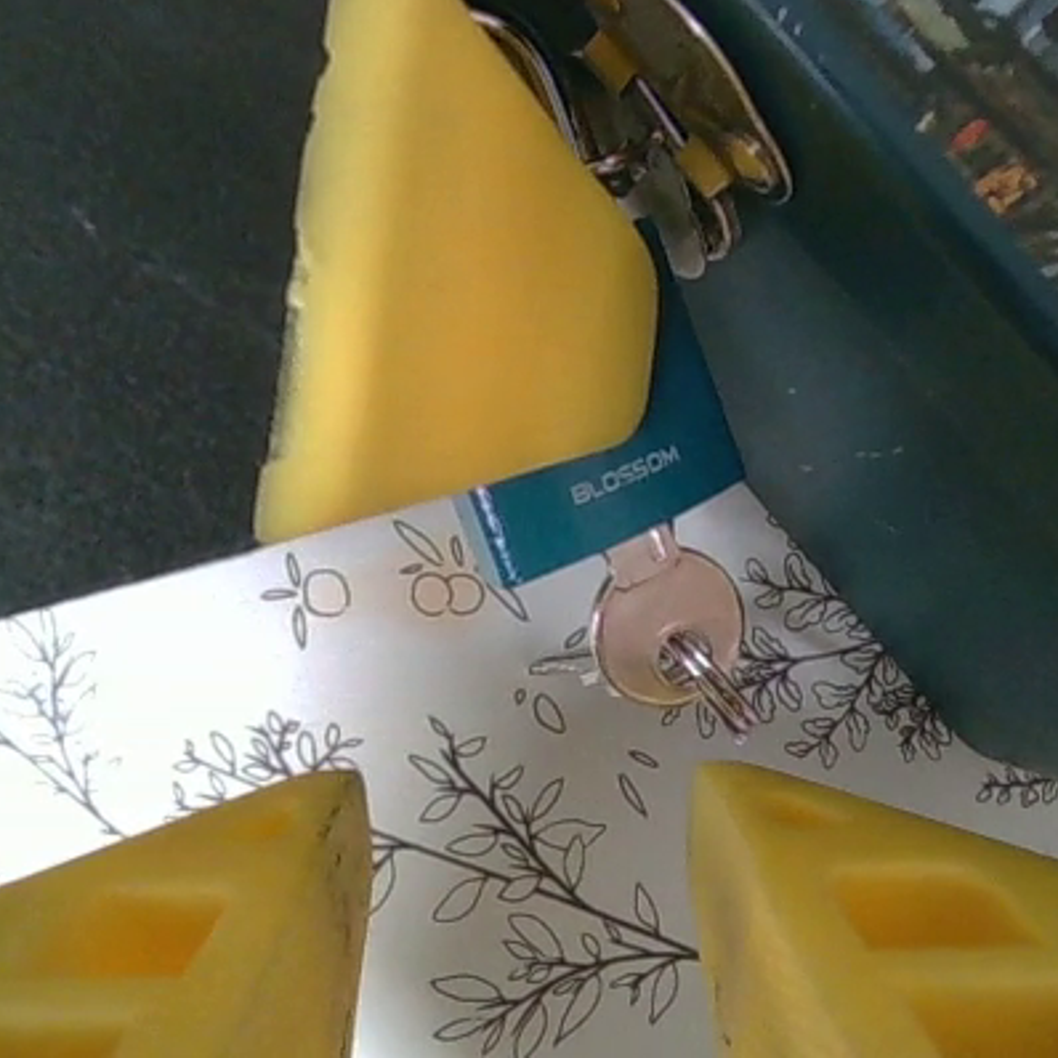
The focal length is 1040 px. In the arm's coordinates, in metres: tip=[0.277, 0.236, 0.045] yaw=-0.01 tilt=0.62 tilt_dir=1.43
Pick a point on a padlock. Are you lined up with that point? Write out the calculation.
Padlock: at (591, 501)
Going straight down, the gripper lands at: (504, 762)
Offset right in the image ≈ 0.004 m
Offset up in the image ≈ 0.027 m
Image right, in the arm's axes = (cos(yaw), sin(yaw)) = (cos(-0.01), sin(-0.01)) = (1.000, -0.010)
Image up, in the arm's axes = (-sin(yaw), cos(yaw)) = (0.010, 1.000)
Move = offset right · image right + offset up · image up = 0.004 · (1.000, -0.010) + 0.027 · (0.010, 1.000) = (0.004, 0.027) m
Goal = tip + move = (0.277, 0.236) + (0.004, 0.027) = (0.281, 0.263) m
Length of the move = √(0.004² + 0.027²) = 0.027 m
Lined up (within 0.02 m)? 0.027 ≥ 0.02, so no
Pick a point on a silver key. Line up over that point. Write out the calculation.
Silver key: at (665, 628)
Going straight down, the gripper lands at: (504, 762)
Offset right in the image ≈ 0.020 m
Offset up in the image ≈ 0.016 m
Image right, in the arm's axes = (cos(yaw), sin(yaw)) = (cos(-0.01), sin(-0.01)) = (1.000, -0.010)
Image up, in the arm's axes = (-sin(yaw), cos(yaw)) = (0.010, 1.000)
Move = offset right · image right + offset up · image up = 0.020 · (1.000, -0.010) + 0.016 · (0.010, 1.000) = (0.020, 0.016) m
Goal = tip + move = (0.277, 0.236) + (0.020, 0.016) = (0.297, 0.252) m
Length of the move = √(0.020² + 0.016²) = 0.026 m
Already lined up (within 0.02 m)? 0.026 ≥ 0.02, so no
